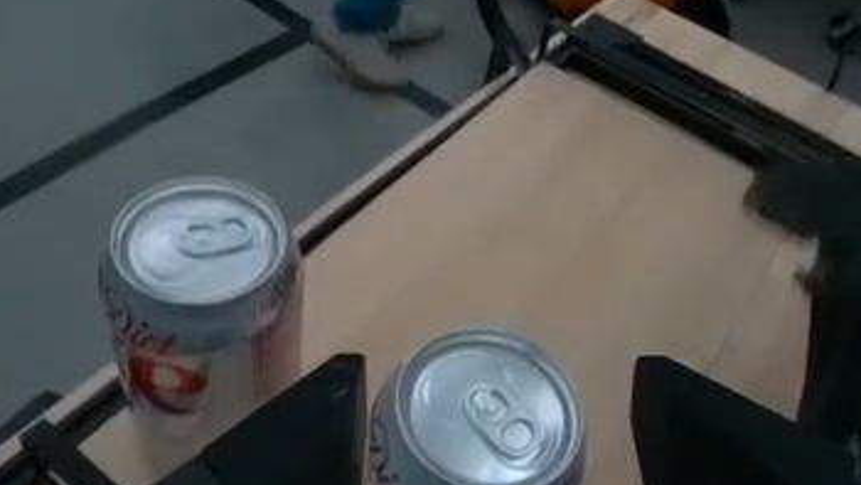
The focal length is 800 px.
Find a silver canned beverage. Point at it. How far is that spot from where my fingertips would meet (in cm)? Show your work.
Where the fingertips would meet: pixel (507, 398), depth ≈ 11.0 cm
Silver canned beverage: pixel (200, 267), depth ≈ 24.1 cm
Ahead = object depth - fingertip depth = 24.1 - 11.0 = 13.1 cm
Right of the fingertips ≈ -8.1 cm
Down from the fingertips ≈ -1.7 cm
Distance = sqrt(ahead^2 + right^2 + down^2) = sqrt(13.1^2 + (-8.1)^2 + (-1.7)^2) = 15.5 cm
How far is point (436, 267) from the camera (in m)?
0.417
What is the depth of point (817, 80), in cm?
251.5
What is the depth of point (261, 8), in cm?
224.5
